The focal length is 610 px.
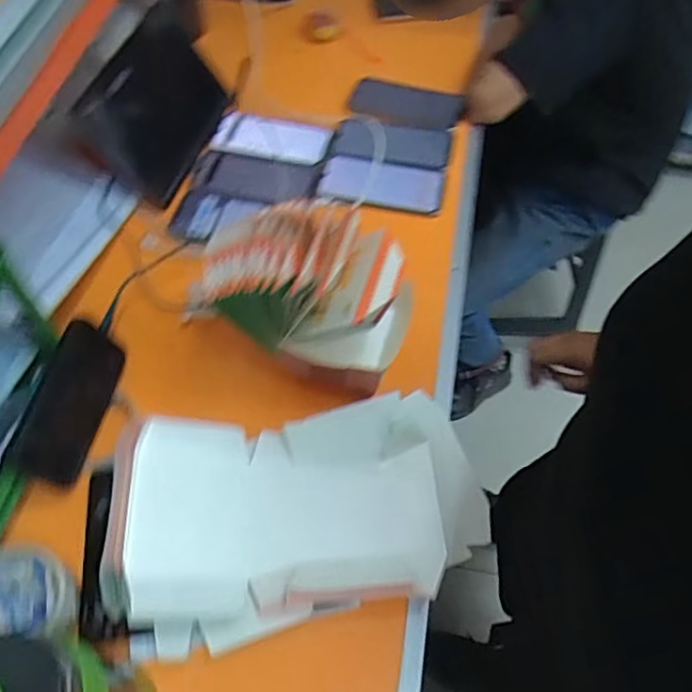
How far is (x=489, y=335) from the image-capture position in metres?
1.50

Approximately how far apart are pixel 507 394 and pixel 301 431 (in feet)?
3.64

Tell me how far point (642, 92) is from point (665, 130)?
12.2cm

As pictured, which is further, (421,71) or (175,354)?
(421,71)

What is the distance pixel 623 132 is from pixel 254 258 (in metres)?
0.88

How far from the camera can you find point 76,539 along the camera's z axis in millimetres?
606

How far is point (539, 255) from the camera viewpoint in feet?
3.96

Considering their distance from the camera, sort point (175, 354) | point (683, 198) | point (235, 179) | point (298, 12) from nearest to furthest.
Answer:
1. point (175, 354)
2. point (235, 179)
3. point (298, 12)
4. point (683, 198)

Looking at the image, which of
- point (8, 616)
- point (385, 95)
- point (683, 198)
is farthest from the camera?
point (683, 198)

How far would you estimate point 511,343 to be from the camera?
1606 mm

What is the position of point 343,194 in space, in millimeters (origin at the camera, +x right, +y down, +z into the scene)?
(-4, -207, 831)

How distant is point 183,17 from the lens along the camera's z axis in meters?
1.05

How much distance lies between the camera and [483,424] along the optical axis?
63.46 inches

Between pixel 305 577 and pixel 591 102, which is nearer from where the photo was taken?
pixel 305 577

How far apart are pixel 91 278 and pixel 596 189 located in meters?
0.94

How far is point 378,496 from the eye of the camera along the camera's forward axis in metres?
0.60

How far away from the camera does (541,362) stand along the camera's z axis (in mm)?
728

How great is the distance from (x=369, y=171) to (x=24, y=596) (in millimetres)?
642

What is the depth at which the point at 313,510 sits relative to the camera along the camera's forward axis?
0.58 metres

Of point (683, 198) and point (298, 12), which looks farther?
point (683, 198)

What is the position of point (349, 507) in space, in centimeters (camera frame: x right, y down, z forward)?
(0.4, 15.6, 59.0)

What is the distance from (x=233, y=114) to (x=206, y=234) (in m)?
0.23

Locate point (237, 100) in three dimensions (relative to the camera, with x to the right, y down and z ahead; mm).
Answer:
(-184, -419, 1038)
